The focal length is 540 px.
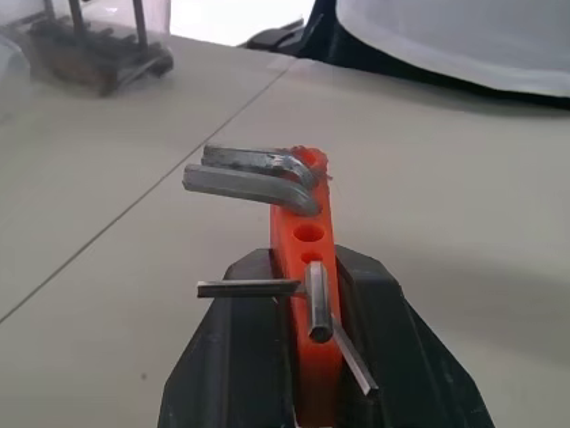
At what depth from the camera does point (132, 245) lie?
1.057 ft

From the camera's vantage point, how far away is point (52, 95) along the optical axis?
50.1 centimetres

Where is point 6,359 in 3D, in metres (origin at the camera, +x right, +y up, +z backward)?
(-0.129, -0.068, -0.238)

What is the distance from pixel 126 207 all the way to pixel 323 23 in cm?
52.4

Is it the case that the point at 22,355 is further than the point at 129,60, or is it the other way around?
the point at 129,60

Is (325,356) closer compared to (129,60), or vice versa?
(325,356)

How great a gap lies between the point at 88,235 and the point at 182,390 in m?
0.283

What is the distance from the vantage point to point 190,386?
0.063m

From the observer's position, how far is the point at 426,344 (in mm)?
69

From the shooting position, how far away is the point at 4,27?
0.501m

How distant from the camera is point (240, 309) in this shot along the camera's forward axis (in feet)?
0.239

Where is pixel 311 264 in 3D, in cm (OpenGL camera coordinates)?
(0.4, -0.7, -7.7)

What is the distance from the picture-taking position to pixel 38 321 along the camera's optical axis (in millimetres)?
261

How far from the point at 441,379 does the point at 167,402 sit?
33mm

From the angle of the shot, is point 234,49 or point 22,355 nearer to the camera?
point 22,355

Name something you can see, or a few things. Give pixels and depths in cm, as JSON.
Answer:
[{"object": "holder", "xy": [304, 246], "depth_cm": 8.1}]

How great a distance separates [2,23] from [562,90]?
22.73 inches

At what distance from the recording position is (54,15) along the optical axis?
1.539 feet
